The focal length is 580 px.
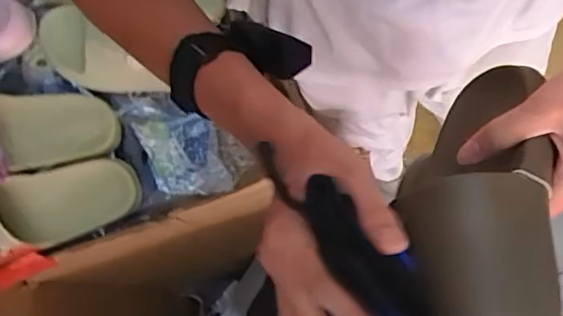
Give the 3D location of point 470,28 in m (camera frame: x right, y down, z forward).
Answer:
(0.185, -0.127, 0.542)

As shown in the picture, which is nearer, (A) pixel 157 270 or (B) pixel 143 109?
(B) pixel 143 109

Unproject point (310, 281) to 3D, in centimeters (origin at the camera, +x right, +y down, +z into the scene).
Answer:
(1.7, 6.6, 30.4)

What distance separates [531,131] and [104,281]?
0.901 meters

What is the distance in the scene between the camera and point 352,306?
27.8cm

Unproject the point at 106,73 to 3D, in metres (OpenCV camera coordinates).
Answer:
(-0.200, -0.099, 0.760)

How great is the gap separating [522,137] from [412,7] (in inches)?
8.50

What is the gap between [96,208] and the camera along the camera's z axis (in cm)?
76.4

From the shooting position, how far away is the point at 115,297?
109.9cm

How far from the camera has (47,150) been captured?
764 mm

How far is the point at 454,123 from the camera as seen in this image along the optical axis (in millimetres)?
403

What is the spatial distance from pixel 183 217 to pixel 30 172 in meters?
0.180

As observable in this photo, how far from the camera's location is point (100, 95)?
31.69 inches

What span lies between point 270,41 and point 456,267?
241mm

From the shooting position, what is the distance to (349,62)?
0.598 metres

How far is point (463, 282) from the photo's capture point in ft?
0.906

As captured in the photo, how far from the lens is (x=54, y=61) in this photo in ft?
2.508

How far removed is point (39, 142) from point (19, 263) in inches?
5.73

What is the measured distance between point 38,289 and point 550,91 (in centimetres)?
72.6
